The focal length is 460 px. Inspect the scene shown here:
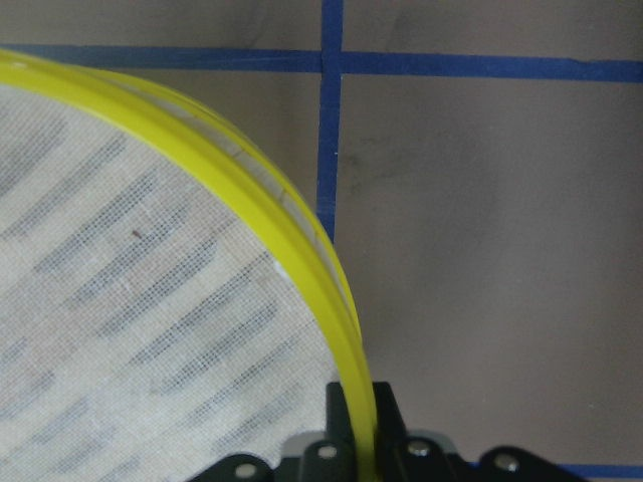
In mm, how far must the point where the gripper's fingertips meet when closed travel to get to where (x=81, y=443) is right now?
100

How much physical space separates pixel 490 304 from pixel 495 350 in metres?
0.03

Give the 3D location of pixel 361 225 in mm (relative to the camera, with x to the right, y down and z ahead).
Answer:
(18, -7, 248)

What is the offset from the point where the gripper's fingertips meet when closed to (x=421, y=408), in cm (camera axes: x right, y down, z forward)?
(4.6, 4.4, 12.3)

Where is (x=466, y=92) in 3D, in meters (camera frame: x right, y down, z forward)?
(0.068, -0.071, 0.227)

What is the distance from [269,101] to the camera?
0.23m

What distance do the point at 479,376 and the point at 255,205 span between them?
0.710ft

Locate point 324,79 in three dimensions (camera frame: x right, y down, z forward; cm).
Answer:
(-0.2, -7.7, 22.6)

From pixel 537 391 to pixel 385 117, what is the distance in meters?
0.19

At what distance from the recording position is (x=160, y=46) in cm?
22.2

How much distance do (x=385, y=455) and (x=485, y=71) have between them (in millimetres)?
182

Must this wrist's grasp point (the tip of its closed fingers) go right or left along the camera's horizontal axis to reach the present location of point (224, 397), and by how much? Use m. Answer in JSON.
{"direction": "left", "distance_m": 0.046}

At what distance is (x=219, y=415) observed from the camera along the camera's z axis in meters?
0.16

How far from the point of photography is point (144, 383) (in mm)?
157

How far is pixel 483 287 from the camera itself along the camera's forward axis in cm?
25.8

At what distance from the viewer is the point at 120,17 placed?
0.22m

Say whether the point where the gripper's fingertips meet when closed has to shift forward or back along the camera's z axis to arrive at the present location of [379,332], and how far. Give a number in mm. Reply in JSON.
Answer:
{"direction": "forward", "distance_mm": 108}

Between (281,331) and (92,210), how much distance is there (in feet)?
0.22

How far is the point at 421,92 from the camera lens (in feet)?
0.74

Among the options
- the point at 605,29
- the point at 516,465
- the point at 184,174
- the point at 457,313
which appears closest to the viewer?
the point at 516,465

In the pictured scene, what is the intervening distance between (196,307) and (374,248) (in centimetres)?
12.5

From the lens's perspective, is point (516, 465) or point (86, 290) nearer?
point (516, 465)

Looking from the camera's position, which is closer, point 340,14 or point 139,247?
point 139,247

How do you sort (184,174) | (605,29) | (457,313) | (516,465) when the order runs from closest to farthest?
(516,465) < (184,174) < (605,29) < (457,313)

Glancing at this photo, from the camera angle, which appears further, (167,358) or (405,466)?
(167,358)

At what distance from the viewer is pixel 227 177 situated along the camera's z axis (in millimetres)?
109

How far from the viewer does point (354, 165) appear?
0.24 metres
